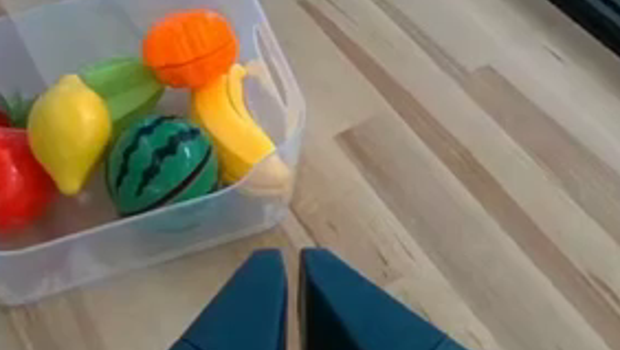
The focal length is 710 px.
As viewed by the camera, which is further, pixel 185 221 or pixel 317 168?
pixel 317 168

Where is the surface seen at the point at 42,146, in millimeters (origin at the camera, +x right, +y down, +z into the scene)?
(-141, -15, 364)

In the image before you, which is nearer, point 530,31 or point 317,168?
point 317,168

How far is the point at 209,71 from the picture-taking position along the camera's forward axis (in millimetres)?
394

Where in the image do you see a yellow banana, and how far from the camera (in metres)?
(247, 124), 0.393 metres

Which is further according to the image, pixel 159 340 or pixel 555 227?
pixel 555 227

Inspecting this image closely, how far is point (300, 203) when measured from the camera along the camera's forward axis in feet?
1.343

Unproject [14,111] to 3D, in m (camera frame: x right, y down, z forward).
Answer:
(-0.177, -0.038, 0.412)

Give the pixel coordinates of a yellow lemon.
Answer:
(71, 133)

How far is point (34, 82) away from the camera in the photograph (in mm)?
425

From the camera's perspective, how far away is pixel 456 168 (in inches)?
16.66

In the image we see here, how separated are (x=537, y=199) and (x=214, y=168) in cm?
17.9

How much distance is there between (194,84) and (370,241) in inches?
5.09

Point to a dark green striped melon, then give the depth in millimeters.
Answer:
(165, 163), 359 millimeters

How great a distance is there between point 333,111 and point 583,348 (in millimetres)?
191

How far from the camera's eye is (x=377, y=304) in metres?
0.087

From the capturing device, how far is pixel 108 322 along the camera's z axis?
0.366m

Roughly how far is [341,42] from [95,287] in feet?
0.751

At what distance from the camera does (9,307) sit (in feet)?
1.215

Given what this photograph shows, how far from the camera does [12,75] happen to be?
41.8 centimetres
